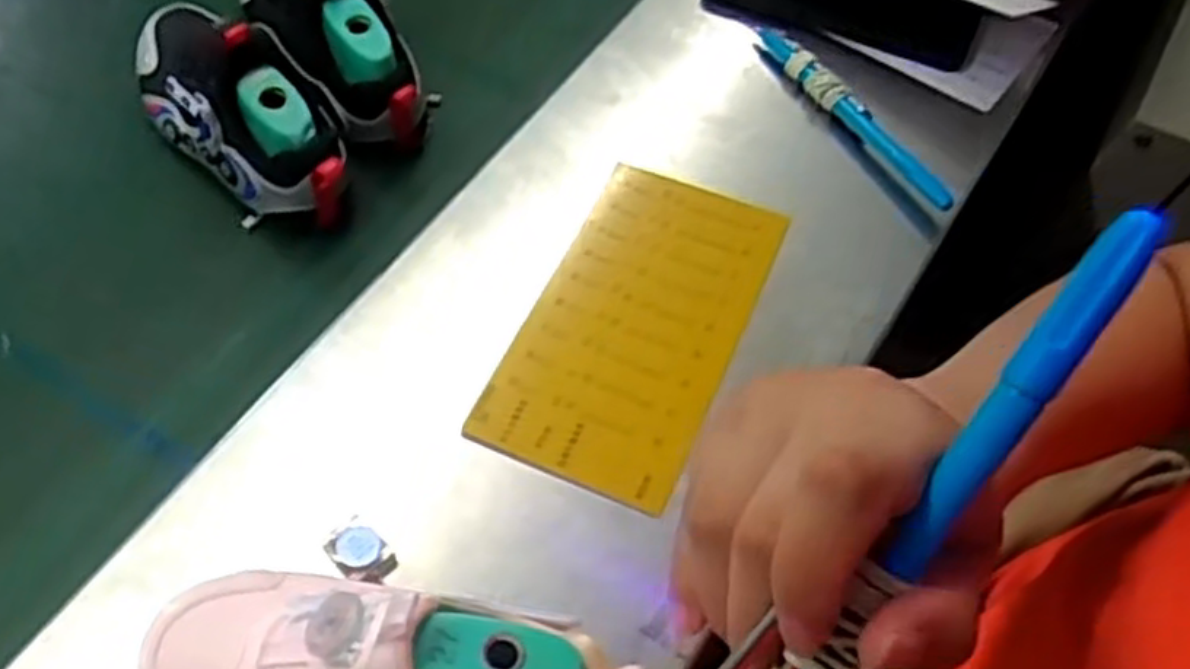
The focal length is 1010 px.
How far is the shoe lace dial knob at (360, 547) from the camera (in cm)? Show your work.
Edge pixels: (333, 531), (384, 581)
Real size across the line of sight: about 3.2 cm
Size in the image = sqrt((384 - 333)^2 + (581 - 531)^2) = 71 px
Distance from the camera = focal length * real size / size in the image = 1010 * 3.2 / 71 = 45.5 cm
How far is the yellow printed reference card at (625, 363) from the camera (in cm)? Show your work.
Edge pixels: (690, 184), (558, 479)
Real size across the line of sight: about 16.6 cm
Size in the image = sqrt((690 - 558)^2 + (479 - 184)^2) = 323 px
Distance from the camera = focal length * real size / size in the image = 1010 * 16.6 / 323 = 51.9 cm
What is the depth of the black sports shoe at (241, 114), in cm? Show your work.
Edge pixels: (147, 16), (338, 221)
Real size across the line of sight: about 16.3 cm
Size in the image = sqrt((338 - 147)^2 + (221 - 16)^2) = 280 px
Distance from the camera = focal length * real size / size in the image = 1010 * 16.3 / 280 = 58.8 cm
